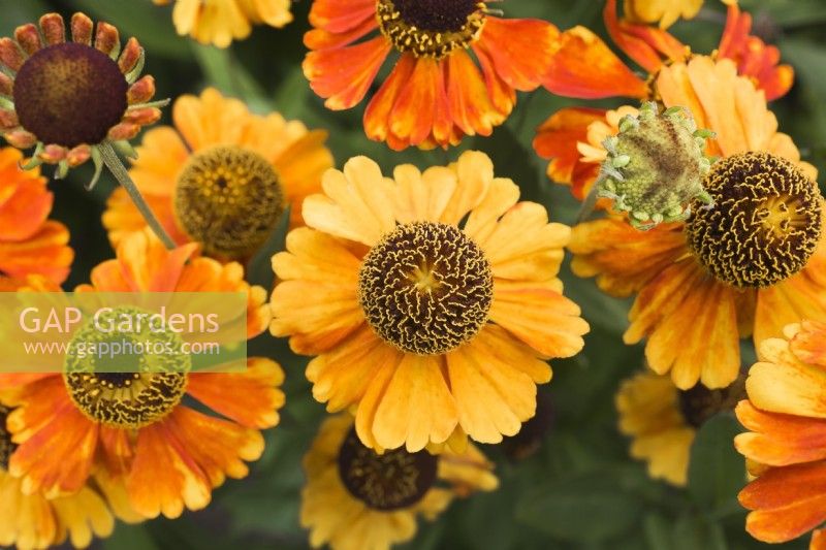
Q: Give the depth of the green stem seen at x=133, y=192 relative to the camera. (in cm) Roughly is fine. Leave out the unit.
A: 23
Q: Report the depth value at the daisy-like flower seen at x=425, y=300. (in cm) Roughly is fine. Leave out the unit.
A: 23
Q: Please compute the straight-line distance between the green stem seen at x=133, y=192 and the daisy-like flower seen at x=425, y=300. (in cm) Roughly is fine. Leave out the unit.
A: 5
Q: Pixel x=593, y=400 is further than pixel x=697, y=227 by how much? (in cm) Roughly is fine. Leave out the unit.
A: 7
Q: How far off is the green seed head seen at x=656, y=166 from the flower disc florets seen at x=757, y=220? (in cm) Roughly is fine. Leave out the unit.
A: 3
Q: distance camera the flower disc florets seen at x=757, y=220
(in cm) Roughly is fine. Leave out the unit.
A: 24
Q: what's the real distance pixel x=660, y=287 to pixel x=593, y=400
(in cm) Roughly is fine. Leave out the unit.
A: 8
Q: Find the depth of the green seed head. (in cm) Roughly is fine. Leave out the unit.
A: 22
